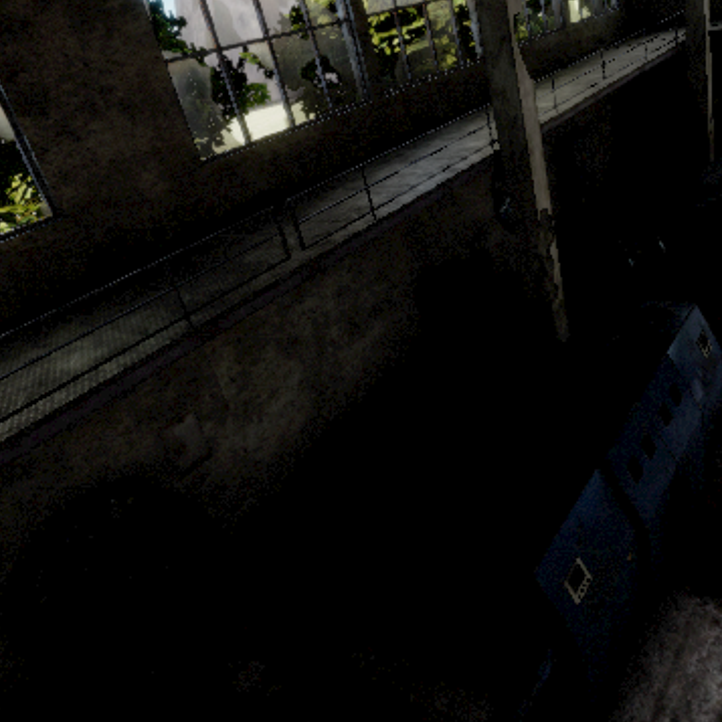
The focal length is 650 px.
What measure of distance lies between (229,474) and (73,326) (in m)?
3.54

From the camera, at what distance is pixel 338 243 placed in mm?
7187

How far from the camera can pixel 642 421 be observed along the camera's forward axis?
22.4 ft

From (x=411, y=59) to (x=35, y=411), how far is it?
716 inches

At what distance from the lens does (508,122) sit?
9.08 m

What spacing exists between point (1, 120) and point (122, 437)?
10.1 meters

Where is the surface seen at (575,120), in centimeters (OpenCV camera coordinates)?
(587, -660, 1682)

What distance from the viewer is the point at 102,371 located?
5616mm

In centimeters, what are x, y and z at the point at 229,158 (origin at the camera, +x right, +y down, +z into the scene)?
(-178, -283, 896)

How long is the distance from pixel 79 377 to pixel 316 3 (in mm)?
18016

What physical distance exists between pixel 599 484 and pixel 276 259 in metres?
4.14

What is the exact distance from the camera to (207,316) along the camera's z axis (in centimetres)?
615

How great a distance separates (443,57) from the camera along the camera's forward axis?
66.4 feet

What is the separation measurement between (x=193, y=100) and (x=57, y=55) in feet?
58.9

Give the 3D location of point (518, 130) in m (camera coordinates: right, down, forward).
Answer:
(2.31, -3.38, 9.06)

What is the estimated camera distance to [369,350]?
11.6 metres

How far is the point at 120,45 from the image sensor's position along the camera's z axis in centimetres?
766

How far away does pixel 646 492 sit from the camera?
6513 millimetres
